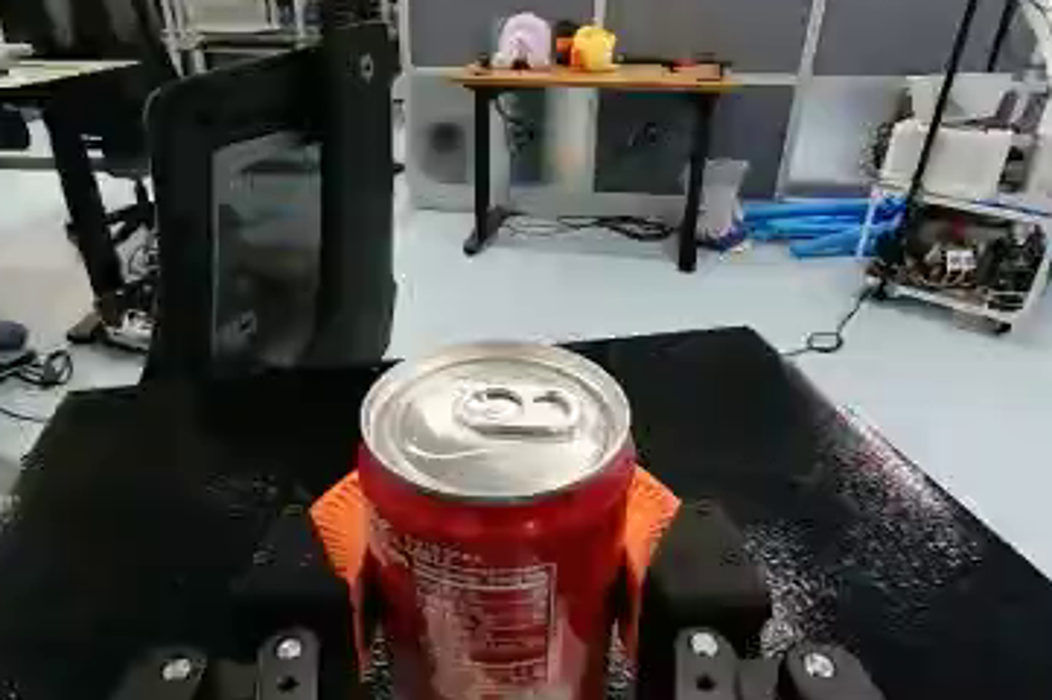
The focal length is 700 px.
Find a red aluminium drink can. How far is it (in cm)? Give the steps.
Pixel: (479, 596)
Opposite edges: (377, 576), (616, 576)
Size in pixels = 616 - 377 = 239 px
Real size: about 5.2 cm
Depth = focal length * real size / size in pixels = 700 * 5.2 / 239 = 15.2 cm
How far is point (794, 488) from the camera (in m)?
0.355
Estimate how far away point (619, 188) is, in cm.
324.0
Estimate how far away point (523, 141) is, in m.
3.250
